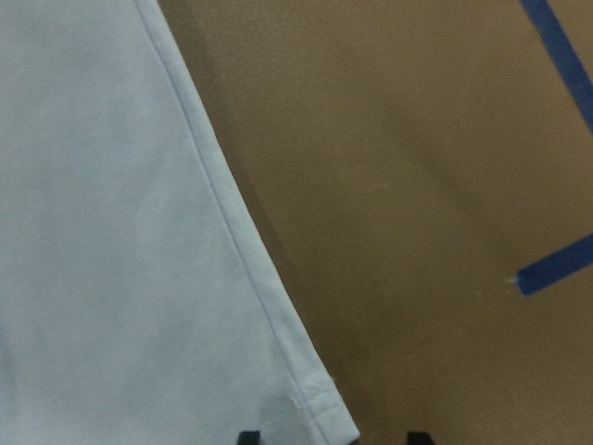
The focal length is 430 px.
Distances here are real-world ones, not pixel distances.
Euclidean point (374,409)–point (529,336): 0.06m
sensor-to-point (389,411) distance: 0.16m
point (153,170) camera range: 0.16m
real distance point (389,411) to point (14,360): 0.14m
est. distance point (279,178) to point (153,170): 0.05m
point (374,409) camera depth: 0.16m
